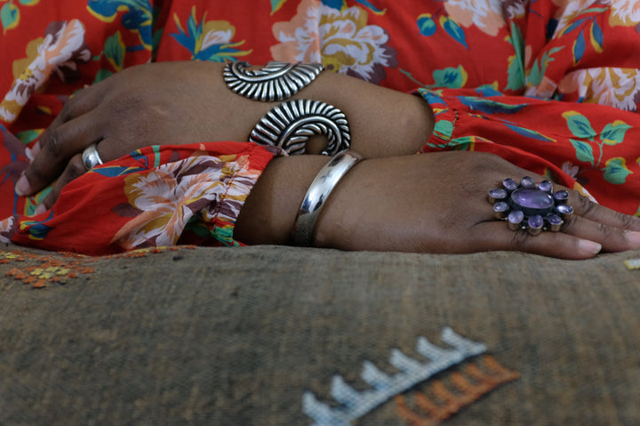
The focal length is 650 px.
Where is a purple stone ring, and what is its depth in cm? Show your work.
Location: (531, 205)
Endpoints: (489, 196), (572, 213)
Span in the image = √((572 - 489)² + (213 - 196)²) = 85 px
Physical span ≈ 3.9 cm
Depth = focal length · physical span / span in the image = 650 · 3.9 / 85 = 29.8 cm
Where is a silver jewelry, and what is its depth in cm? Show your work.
Location: (302, 126)
Endpoints: (254, 127), (348, 127)
Span in the image = 348 - 254 = 94 px
Physical span ≈ 5.5 cm
Depth = focal length · physical span / span in the image = 650 · 5.5 / 94 = 38.0 cm
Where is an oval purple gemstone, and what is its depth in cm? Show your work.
Location: (532, 198)
Endpoints: (511, 195), (553, 203)
Span in the image = √((553 - 511)² + (203 - 195)²) = 43 px
Physical span ≈ 2.0 cm
Depth = focal length · physical span / span in the image = 650 · 2.0 / 43 = 30.2 cm
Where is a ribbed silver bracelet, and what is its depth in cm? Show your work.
Location: (321, 195)
Endpoints: (293, 243), (348, 149)
Span in the image = √((348 - 293)² + (243 - 149)²) = 109 px
Physical span ≈ 5.5 cm
Depth = focal length · physical span / span in the image = 650 · 5.5 / 109 = 32.8 cm
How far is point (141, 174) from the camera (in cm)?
33.2
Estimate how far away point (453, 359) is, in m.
0.227
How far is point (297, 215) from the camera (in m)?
0.329
